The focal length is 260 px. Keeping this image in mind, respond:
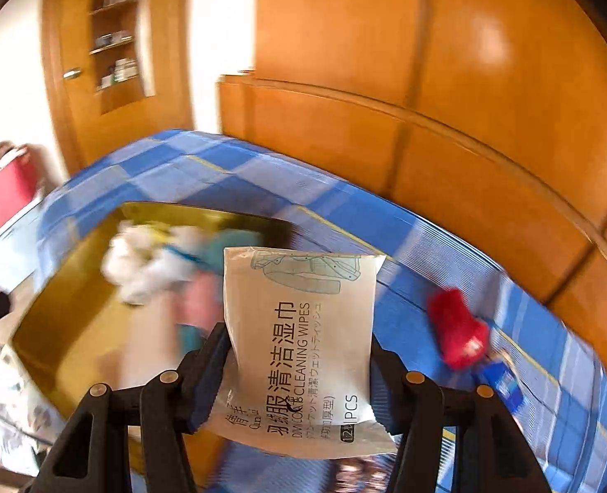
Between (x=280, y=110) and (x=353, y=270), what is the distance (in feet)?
1.642

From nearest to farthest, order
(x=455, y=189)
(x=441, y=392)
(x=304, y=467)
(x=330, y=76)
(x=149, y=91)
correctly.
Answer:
(x=441, y=392), (x=304, y=467), (x=455, y=189), (x=330, y=76), (x=149, y=91)

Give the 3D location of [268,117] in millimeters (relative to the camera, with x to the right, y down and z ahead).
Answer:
(-78, -299, 529)

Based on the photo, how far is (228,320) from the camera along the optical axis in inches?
3.91

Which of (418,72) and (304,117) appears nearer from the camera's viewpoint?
(418,72)

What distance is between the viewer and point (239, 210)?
371 millimetres

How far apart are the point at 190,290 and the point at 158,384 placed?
16.0cm

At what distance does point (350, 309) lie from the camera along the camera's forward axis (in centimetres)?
9.9

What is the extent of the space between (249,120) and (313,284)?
58.9 cm

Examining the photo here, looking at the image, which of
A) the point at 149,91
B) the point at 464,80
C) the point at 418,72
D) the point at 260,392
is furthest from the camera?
the point at 149,91

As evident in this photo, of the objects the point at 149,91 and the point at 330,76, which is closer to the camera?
the point at 330,76

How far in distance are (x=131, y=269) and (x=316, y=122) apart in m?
0.411

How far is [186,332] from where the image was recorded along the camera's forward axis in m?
0.181

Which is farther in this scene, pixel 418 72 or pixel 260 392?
pixel 418 72

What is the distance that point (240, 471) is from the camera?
0.133 meters

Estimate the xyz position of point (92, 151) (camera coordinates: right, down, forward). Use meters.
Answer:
(-1.303, -0.623, 1.094)

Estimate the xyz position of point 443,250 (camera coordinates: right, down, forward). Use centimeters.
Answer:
(20.4, 0.4, 33.1)

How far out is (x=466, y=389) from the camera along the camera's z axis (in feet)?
0.616

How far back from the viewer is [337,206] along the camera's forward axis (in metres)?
0.388

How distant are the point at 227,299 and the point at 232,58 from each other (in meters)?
1.466

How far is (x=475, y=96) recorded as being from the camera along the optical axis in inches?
9.79

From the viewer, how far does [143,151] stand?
1.852 ft

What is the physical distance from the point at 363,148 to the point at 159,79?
160.8 cm
